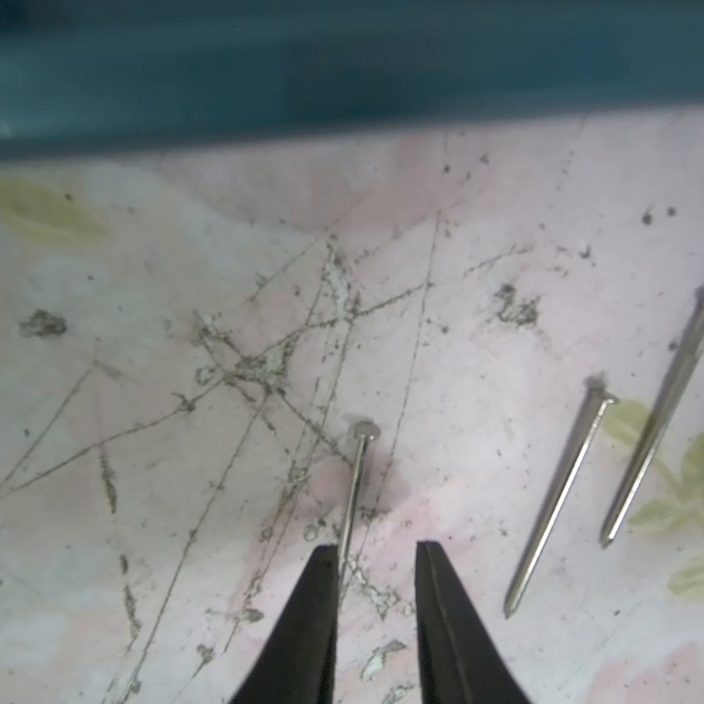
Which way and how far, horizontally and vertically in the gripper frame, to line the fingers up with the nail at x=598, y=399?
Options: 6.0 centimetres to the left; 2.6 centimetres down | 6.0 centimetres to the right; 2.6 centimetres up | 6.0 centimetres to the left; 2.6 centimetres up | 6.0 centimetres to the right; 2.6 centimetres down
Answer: 6.0 centimetres to the right; 2.6 centimetres up
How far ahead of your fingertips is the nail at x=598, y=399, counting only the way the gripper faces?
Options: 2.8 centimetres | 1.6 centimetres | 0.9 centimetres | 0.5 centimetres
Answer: 2.8 centimetres
